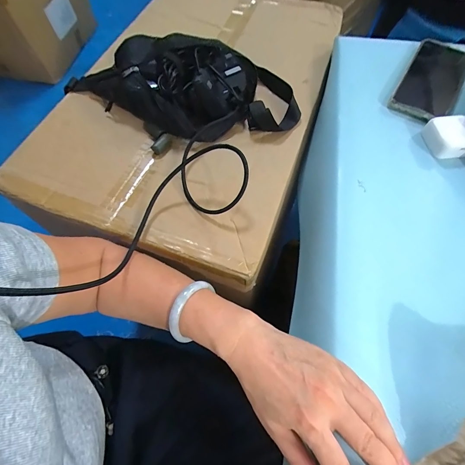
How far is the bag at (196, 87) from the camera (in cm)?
44.3
